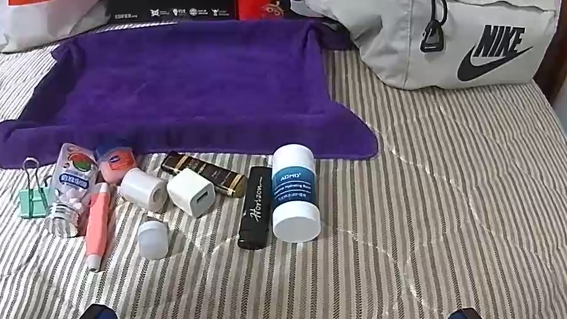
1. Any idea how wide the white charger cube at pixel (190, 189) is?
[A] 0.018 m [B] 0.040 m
B
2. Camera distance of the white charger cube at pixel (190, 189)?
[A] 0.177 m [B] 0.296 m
B
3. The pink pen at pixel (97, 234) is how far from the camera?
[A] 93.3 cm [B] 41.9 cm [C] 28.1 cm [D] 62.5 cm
C
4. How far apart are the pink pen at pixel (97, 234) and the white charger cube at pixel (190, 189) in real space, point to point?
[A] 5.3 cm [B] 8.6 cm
B
